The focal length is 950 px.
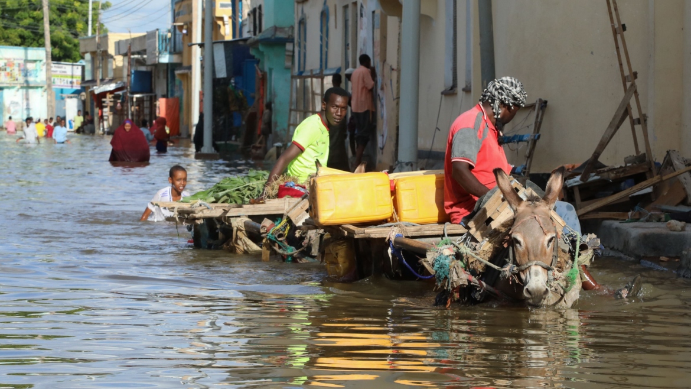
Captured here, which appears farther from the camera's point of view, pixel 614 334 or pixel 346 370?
pixel 614 334

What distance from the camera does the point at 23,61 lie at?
228ft

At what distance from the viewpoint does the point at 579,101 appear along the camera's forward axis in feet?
37.1

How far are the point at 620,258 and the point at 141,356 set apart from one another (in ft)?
17.4

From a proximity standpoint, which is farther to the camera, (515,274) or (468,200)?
(468,200)

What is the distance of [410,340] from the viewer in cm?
520

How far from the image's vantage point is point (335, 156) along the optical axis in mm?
19562

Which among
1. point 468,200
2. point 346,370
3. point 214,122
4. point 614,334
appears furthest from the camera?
point 214,122

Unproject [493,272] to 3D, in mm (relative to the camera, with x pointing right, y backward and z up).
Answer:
(936, -6020, -495)

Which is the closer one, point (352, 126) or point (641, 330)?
point (641, 330)

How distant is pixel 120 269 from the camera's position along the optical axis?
838 centimetres

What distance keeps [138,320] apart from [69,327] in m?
0.42

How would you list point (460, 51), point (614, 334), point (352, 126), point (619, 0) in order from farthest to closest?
point (352, 126), point (460, 51), point (619, 0), point (614, 334)

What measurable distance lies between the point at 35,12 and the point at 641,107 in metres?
69.7

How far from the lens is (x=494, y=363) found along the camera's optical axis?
4613mm

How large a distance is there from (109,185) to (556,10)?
1070 cm

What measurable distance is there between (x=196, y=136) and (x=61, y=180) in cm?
1156

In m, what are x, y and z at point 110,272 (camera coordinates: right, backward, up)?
(-2.01, -8.12, -0.67)

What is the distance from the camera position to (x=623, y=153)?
10906 mm

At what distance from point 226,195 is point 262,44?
21.9 meters

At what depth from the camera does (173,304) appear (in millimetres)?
6391

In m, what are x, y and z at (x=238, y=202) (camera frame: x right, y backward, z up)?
(-1.11, -9.88, -0.08)

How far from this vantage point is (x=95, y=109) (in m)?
67.9
